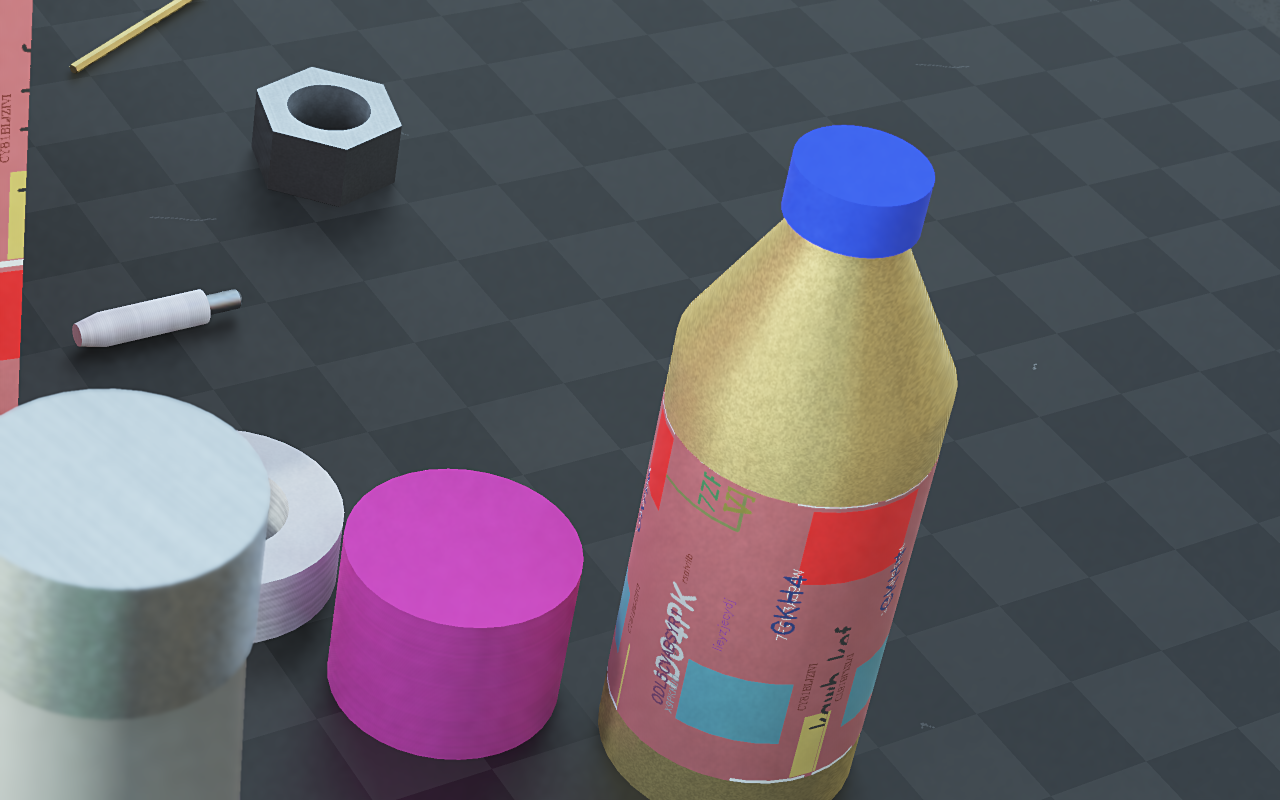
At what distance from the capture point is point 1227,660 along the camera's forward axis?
759 millimetres

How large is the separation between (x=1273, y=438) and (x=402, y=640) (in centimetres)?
29.5

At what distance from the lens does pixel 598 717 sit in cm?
70.5

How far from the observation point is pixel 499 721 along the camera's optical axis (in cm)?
68.3

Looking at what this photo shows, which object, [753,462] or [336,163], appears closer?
[753,462]

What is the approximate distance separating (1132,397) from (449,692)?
0.858ft

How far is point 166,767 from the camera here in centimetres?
29.1

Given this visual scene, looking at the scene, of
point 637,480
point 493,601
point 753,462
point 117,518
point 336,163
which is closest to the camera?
point 117,518

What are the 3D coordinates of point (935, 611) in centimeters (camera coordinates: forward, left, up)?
(75.6, -7.6, -5.4)

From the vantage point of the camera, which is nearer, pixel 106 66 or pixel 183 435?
pixel 183 435

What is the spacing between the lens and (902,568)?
2.152 feet

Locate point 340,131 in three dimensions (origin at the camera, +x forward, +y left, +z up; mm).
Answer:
(852, 87, 78)

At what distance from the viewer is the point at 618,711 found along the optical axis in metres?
0.686

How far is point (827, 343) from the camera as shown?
611 millimetres

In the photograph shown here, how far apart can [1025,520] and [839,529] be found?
17.4 cm

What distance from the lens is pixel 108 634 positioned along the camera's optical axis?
0.276m

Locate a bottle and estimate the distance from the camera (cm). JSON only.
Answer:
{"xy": [784, 491], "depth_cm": 62.2}

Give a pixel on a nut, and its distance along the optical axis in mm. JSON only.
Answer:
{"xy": [325, 136], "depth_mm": 848}

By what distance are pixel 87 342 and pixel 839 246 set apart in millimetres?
260
